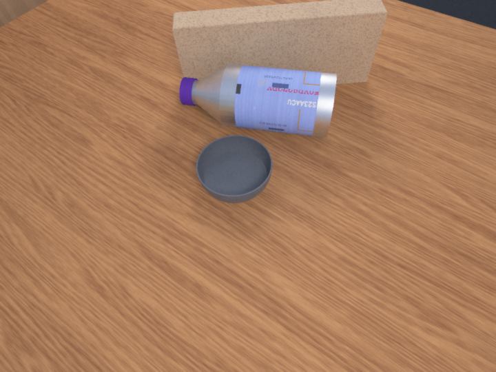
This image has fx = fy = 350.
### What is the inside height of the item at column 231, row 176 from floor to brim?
roughly 0.019 meters

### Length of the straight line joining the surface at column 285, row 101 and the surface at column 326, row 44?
roughly 0.098 meters

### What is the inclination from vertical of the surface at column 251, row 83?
roughly 68 deg

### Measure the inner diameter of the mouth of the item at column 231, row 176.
roughly 0.073 meters

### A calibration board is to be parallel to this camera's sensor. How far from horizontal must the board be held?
roughly 33 deg

